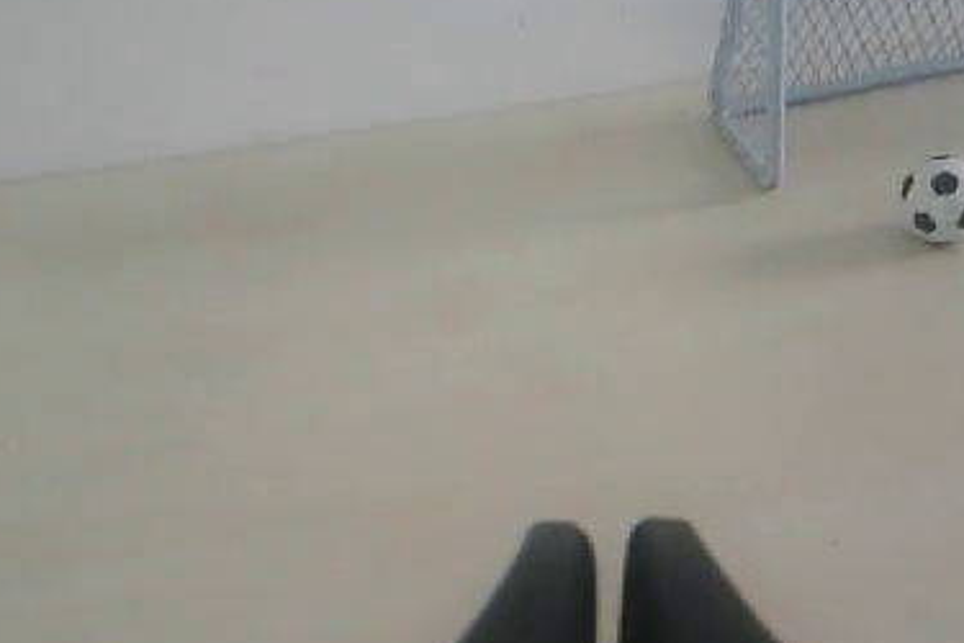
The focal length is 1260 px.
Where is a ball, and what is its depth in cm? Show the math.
Pixel: (944, 194)
Endpoints: (946, 155), (946, 243)
Span in pixels = 243 − 155 = 88 px
Real span ≈ 3.6 cm
Distance = focal length × real span ÷ span in pixels = 1260 × 3.6 ÷ 88 = 51.5 cm
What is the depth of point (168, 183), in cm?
64.7
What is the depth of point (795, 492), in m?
0.405
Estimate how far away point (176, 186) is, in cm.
64.4
